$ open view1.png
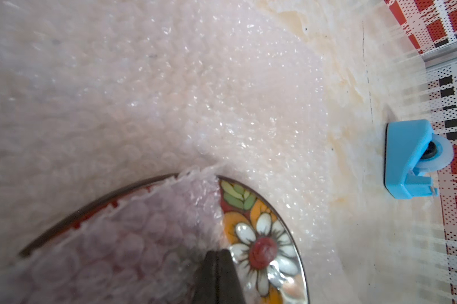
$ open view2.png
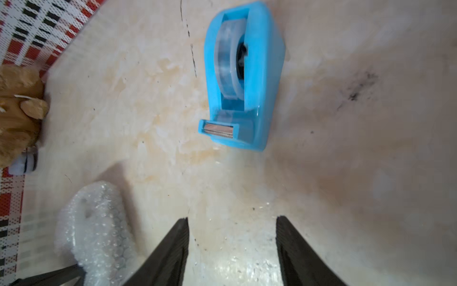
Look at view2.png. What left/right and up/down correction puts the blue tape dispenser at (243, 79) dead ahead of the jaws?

1.0 centimeters to the right, 7.3 centimeters up.

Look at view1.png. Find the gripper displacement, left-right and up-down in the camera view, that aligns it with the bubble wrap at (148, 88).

3.4 centimeters to the left, 7.2 centimeters up.

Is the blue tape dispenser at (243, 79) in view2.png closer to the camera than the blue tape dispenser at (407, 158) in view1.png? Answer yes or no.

Yes.

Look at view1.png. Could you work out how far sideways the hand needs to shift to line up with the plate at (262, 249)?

2.8 centimeters to the right.

